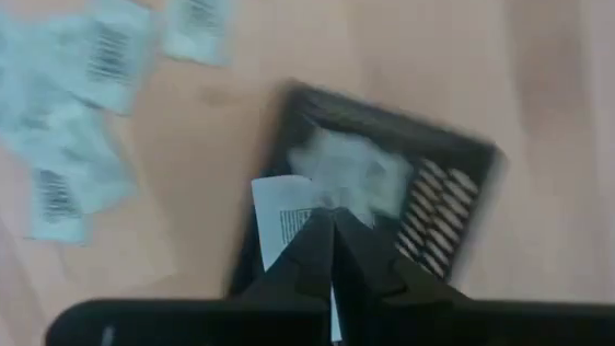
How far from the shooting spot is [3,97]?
196mm

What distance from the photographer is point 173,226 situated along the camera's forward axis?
22.2 cm

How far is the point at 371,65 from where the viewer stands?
0.21 metres

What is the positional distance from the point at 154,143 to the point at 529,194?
24.2cm

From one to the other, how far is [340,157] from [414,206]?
5.4 cm

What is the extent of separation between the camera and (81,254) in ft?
0.72

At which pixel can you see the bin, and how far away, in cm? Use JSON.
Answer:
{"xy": [459, 192], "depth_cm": 19.3}

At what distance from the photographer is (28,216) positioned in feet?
0.69

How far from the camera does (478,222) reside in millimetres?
243

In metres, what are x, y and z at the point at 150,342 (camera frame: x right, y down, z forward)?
(-0.016, 0.018, 0.037)

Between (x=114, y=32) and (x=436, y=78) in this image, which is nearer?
(x=114, y=32)

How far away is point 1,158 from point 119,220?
76 millimetres

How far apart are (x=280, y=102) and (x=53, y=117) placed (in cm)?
13.3

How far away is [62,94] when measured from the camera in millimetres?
199

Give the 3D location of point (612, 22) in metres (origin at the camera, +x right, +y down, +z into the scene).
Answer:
(0.186, -0.092, 0.223)

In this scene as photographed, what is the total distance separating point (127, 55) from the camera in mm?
198

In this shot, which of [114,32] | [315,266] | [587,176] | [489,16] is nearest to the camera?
[315,266]

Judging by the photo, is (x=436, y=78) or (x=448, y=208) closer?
(x=448, y=208)
